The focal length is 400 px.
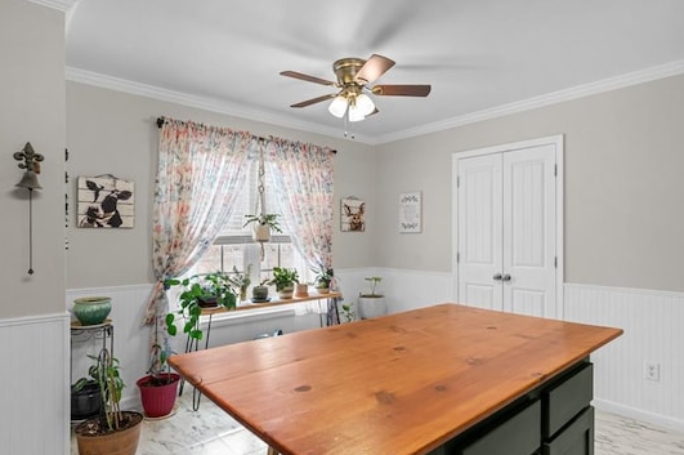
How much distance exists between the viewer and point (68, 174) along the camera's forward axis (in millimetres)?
3016

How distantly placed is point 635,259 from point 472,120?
1926 millimetres

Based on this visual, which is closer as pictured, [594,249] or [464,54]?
[464,54]

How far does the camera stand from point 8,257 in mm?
1987

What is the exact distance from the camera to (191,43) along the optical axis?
2624 mm

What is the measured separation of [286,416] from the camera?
92cm

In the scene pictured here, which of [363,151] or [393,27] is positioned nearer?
[393,27]

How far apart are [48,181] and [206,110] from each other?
182 centimetres

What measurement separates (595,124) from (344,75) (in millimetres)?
2190

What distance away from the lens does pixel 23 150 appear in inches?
79.6

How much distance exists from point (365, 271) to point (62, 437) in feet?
11.0

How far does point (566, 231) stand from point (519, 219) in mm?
412

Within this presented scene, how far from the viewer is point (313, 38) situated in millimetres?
2489

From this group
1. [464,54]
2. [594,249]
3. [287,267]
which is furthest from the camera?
[287,267]

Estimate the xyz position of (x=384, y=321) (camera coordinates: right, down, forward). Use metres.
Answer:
(0.20, 0.45, 1.90)

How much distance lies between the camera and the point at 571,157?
338 centimetres

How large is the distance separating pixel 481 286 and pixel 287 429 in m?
3.44

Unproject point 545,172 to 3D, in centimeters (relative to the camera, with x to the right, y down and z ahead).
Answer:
(180, -49, 352)

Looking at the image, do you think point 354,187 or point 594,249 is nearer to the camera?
point 594,249

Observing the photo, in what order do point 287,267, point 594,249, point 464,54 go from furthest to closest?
point 287,267 → point 594,249 → point 464,54

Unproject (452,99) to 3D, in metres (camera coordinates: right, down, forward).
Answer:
(1.00, -1.14, 3.62)

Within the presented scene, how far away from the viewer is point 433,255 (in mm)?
4415

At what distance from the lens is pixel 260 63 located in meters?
2.90
